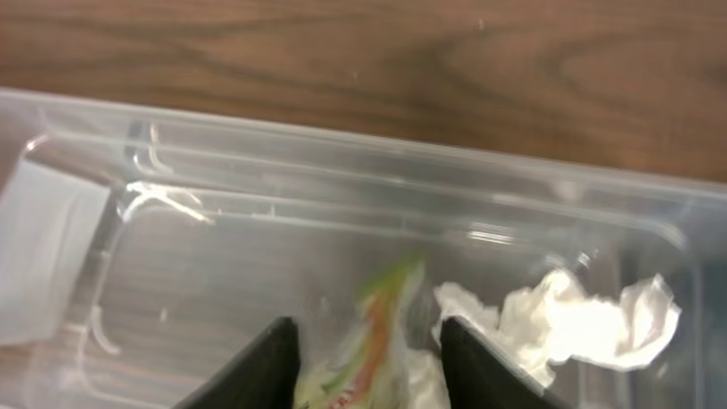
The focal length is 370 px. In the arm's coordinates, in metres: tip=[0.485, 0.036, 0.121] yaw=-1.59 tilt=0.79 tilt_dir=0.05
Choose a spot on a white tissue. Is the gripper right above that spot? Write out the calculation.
White tissue: pixel (557, 324)
Going straight down, the gripper lands at: (378, 332)
Offset right in the image ~ 0.086 m
Offset up in the image ~ 0.004 m
Image right, in the arm's axes = (cos(yaw), sin(yaw)) = (cos(-1.59), sin(-1.59)) = (-0.019, -1.000)
Image up, in the arm's axes = (-sin(yaw), cos(yaw)) = (1.000, -0.019)
Move = offset right * image right + offset up * image up = 0.086 * (-0.019, -1.000) + 0.004 * (1.000, -0.019) = (0.002, -0.086) m
New position = tip + move = (0.485, 0.036) + (0.002, -0.086) = (0.487, -0.050) m
Distance to move = sqrt(0.002**2 + (-0.086)**2) = 0.086 m
Lined up (within 0.02 m)? 0.086 >= 0.02, so no
